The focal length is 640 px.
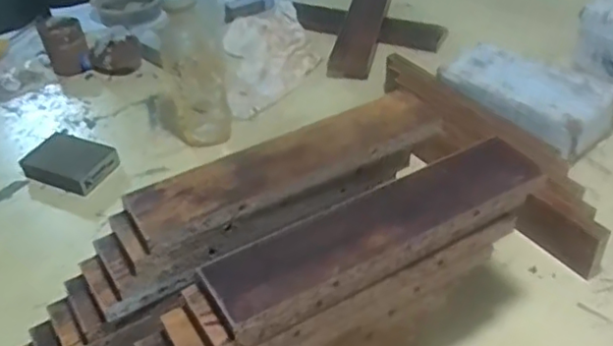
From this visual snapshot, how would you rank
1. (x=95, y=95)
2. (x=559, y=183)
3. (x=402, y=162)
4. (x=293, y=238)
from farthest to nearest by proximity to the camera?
(x=95, y=95)
(x=559, y=183)
(x=402, y=162)
(x=293, y=238)

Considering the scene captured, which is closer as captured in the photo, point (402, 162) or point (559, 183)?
point (402, 162)

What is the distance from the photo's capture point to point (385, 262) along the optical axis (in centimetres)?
46.2

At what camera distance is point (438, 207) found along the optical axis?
1.618ft

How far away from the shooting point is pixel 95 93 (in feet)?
3.04

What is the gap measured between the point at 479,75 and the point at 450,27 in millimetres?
241

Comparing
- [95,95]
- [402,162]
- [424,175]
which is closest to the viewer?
[424,175]

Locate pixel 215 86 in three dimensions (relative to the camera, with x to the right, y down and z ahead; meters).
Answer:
(-0.111, -0.105, 0.785)

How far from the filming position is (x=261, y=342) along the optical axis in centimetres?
43.7

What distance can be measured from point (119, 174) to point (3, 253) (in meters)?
0.16

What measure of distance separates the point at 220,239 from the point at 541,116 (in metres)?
0.45

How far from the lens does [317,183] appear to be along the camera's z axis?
543 millimetres

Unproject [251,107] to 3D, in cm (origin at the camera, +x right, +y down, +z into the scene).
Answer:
(-7.6, -9.1, 89.1)

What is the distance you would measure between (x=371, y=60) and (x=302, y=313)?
589 millimetres

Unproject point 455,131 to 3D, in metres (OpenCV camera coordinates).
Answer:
(0.165, -0.046, 0.711)

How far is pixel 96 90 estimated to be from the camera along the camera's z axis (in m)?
0.93

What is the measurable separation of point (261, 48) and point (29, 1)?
73.7cm

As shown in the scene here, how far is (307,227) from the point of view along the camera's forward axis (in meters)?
0.48

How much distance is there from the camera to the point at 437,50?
3.242 ft

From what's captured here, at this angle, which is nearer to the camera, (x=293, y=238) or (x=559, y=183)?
(x=293, y=238)

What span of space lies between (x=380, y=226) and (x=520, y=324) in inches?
8.32

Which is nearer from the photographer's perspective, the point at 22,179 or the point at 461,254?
the point at 461,254

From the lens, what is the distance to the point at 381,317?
0.49 m
